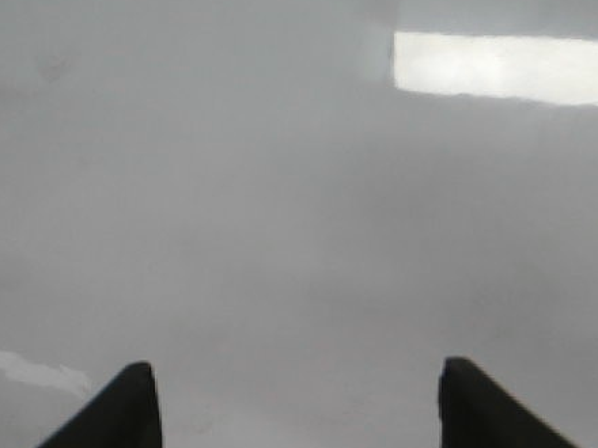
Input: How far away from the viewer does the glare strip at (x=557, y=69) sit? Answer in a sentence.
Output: It's about 261 millimeters away.
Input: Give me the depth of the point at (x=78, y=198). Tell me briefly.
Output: About 295 millimeters.
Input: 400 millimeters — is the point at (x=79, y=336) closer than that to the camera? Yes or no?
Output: Yes.
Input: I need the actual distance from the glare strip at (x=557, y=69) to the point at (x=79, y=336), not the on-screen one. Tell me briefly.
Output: Best guess: 224 millimeters.
